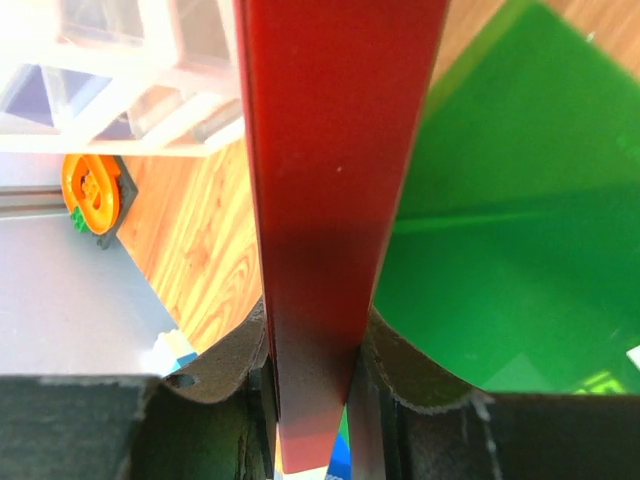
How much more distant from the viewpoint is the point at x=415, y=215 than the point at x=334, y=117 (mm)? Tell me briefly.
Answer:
259 mm farther.
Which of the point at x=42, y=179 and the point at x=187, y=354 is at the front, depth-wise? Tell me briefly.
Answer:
The point at x=187, y=354, I think.
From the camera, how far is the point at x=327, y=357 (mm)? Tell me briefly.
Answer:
Looks like 87 mm.
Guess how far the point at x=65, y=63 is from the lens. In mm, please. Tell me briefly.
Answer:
Somewhere near 214 mm.
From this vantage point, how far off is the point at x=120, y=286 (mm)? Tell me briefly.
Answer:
588 mm or so.
